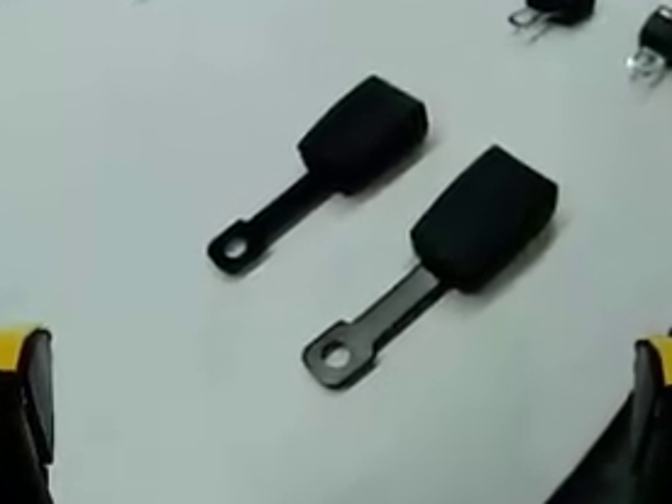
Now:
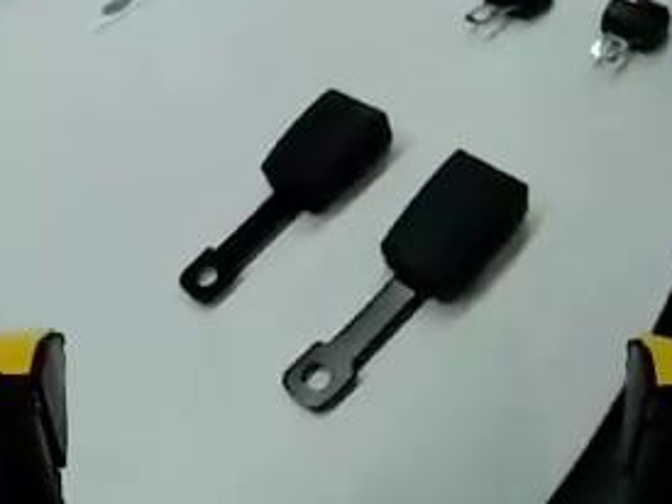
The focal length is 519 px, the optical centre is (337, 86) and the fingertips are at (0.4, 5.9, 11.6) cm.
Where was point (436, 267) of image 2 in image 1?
[462, 259]
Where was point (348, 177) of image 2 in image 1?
[383, 163]
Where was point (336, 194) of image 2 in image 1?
[369, 178]
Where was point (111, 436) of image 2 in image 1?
[121, 401]
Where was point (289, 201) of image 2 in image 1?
[323, 181]
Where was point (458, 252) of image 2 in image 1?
[485, 246]
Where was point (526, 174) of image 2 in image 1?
[556, 175]
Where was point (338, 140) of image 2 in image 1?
[375, 126]
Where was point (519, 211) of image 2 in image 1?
[547, 210]
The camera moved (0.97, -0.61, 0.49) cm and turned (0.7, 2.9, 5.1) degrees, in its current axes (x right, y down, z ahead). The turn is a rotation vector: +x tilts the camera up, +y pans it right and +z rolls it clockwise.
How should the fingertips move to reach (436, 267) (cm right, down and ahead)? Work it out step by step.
In image 1: (462, 259)
Lens distortion: too large to triangulate
Depth by eye ≈ 23.8 cm
Right of the camera ≈ 4.8 cm
Down from the camera ≈ 8.8 cm
Offset = (right, down, depth) - fingertips = (4.8, 8.8, 23.8) - (0.4, 5.9, 11.6) = (4.4, 2.9, 12.2) cm
Between the fingers? no
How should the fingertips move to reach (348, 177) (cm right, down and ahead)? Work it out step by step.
In image 1: (383, 163)
Lens distortion: small
Without the rotation = (383, 163) rotated by (-0.7, -2.9, -5.1) degrees = (364, 166)
Parallax in x = 364 - 348 = 16 px
Pixels from centre = 364 - 337 = 27 px
Depth = (focal length * move right - pixels from centre * move ahead) / parallax = (519 * 0.97 - 27 * 0.49) / 16 = (503.43 - 13.23) / 16 = 490.2 / 16 = 30.6 cm
Right of the camera = (x - centre x) * depth / focal length = (348 - 337) * 30.6 / 519 = 0.6 cm
Down from the camera = (y - centre y) * depth / focal length = (177 - 86) * 30.6 / 519 = 5.4 cm
Offset = (right, down, depth) - fingertips = (0.6, 5.4, 30.6) - (0.4, 5.9, 11.6) = (0.2, -0.5, 19.0) cm
Between the fingers? no
